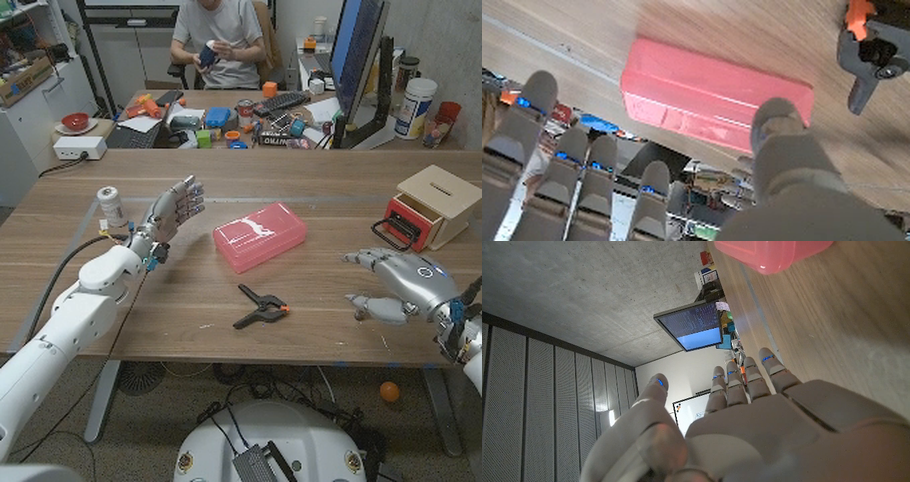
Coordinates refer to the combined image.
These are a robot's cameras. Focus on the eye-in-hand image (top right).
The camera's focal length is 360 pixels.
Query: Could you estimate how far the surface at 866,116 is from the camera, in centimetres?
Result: 44.9cm
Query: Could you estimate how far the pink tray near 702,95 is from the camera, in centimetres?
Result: 38.8cm
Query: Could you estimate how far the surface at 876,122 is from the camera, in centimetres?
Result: 45.4cm
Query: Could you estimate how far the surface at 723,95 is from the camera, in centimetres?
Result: 39.0cm
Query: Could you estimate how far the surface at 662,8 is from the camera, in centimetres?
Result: 34.2cm
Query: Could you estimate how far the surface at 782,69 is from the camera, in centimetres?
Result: 39.1cm
